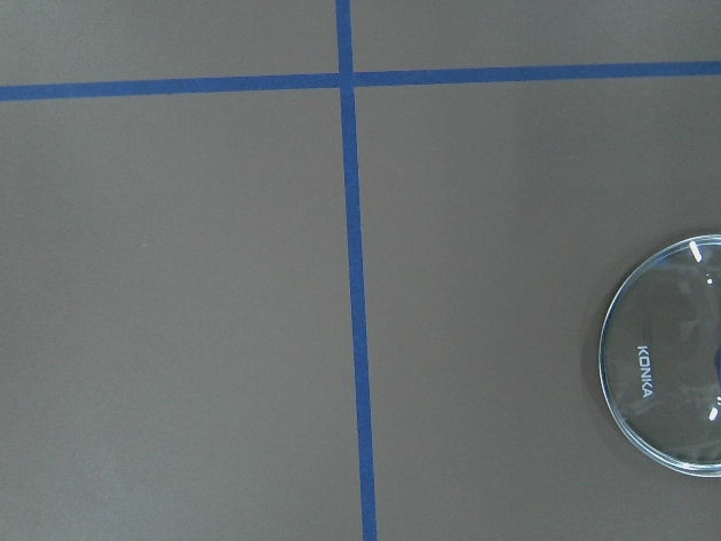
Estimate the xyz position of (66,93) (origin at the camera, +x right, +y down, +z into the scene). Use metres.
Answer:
(-0.203, -0.123, 0.366)

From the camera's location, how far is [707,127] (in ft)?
1.261

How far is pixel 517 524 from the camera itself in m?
0.386

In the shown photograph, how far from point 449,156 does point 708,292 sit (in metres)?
0.210

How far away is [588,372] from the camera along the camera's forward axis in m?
0.386

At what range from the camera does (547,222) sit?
38.2cm

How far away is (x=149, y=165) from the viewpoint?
0.370 metres

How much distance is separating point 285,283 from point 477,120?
178 mm

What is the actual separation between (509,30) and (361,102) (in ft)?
0.384

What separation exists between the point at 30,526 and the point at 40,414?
8.1 centimetres

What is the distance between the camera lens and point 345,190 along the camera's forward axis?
0.375 m

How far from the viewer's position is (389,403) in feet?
1.248

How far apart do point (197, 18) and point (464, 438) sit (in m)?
0.351

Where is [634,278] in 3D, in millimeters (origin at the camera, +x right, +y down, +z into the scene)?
(195, 6, 378)

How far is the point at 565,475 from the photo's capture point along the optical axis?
38.7 cm

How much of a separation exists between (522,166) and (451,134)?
0.056 metres

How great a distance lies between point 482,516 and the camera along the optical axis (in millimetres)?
385

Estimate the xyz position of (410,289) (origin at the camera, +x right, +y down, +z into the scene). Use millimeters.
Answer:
(36, 14, 379)
